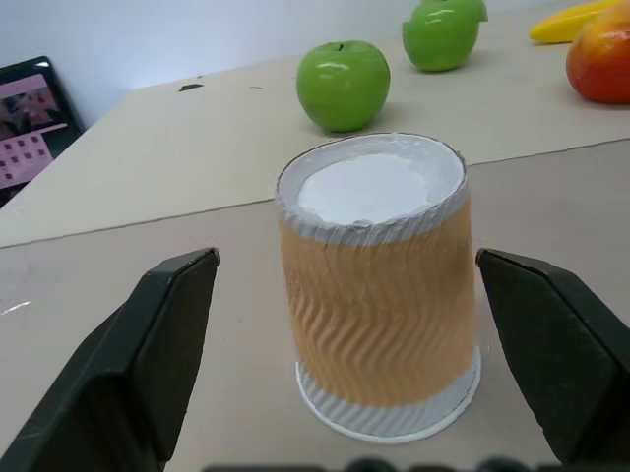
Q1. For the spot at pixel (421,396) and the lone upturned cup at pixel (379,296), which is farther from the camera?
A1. the spot at pixel (421,396)

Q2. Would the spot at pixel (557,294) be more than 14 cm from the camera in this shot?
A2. no

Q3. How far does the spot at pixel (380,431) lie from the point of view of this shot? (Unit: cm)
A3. about 12.7 cm

